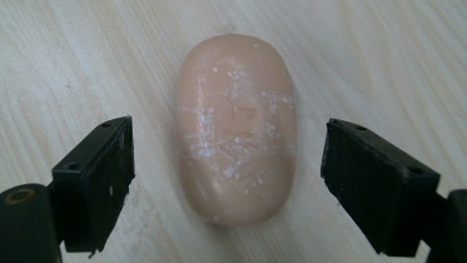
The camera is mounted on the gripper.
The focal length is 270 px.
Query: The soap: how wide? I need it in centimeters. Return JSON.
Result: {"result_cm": 5.6}
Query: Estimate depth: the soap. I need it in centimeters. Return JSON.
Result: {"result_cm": 12.3}
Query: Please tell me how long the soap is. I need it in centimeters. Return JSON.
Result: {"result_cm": 9.0}
